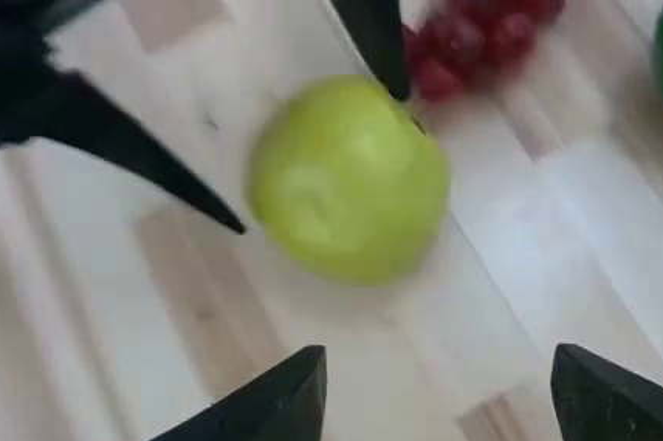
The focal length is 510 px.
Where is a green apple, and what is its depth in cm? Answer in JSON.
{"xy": [349, 175], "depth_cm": 16.6}
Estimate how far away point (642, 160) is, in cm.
22.8
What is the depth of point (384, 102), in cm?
17.7
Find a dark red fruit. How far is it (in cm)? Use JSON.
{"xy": [439, 82], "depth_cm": 21.4}
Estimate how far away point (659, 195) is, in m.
0.224
